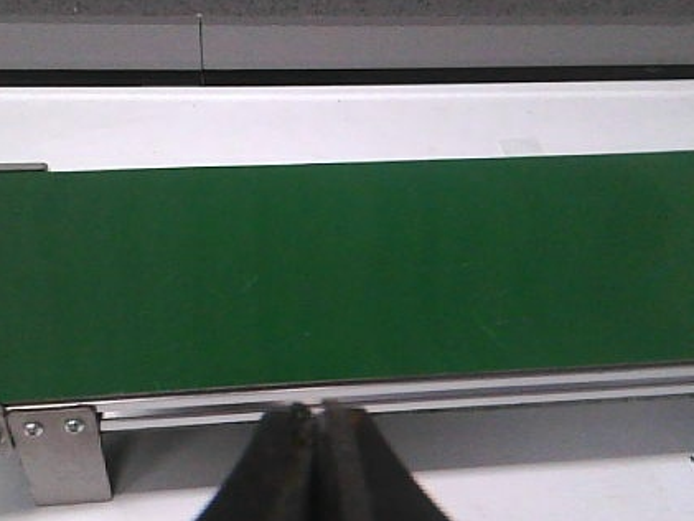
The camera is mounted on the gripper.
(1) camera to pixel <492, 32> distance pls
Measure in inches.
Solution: 24.5 in.
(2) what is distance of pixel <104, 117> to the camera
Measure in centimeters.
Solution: 56.8 cm.
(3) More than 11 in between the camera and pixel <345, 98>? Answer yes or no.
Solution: Yes.
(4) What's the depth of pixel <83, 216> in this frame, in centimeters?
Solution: 39.1 cm.
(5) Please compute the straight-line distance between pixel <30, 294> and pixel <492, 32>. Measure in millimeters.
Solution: 412 mm.
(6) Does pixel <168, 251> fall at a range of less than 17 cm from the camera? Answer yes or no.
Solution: No.
